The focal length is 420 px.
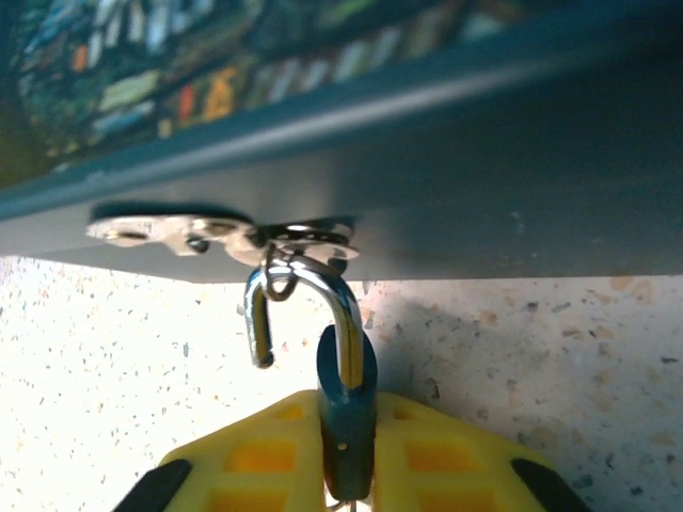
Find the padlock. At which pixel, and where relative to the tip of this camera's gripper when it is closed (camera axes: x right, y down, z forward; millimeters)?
(347, 410), offset (-1, -9, -23)

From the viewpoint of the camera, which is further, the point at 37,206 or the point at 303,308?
the point at 303,308

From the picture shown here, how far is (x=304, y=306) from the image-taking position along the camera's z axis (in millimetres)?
115

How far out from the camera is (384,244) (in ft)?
0.213

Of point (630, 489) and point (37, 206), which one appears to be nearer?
point (37, 206)

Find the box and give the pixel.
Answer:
(480, 181)

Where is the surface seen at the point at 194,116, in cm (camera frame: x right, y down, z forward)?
(-1.1, -1.1, 3.1)

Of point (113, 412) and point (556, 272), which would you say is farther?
point (113, 412)

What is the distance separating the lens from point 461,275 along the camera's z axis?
0.287 feet

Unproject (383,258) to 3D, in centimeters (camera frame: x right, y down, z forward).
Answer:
(0.7, 0.0, 7.5)

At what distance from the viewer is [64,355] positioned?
0.584 feet

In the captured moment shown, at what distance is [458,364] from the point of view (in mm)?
90

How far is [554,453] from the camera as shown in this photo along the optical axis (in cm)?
7.8

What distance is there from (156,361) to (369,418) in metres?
0.100

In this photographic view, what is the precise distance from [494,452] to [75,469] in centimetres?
16.4

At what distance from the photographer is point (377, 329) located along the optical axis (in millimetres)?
102

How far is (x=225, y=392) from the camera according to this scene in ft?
0.408

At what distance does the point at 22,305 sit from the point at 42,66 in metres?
0.209

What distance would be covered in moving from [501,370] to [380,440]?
0.031 m
